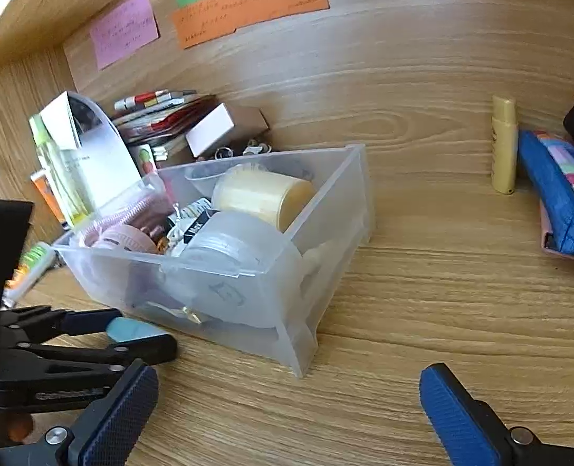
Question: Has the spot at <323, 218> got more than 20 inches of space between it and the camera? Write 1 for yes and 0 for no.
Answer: 0

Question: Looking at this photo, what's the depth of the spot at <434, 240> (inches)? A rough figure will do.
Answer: 10 inches.

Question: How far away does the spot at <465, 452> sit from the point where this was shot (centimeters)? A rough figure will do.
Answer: 6 centimeters, roughly.

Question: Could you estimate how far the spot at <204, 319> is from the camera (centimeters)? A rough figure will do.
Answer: I'd estimate 18 centimeters.

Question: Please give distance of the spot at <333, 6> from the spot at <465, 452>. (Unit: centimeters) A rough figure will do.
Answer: ~38 centimeters

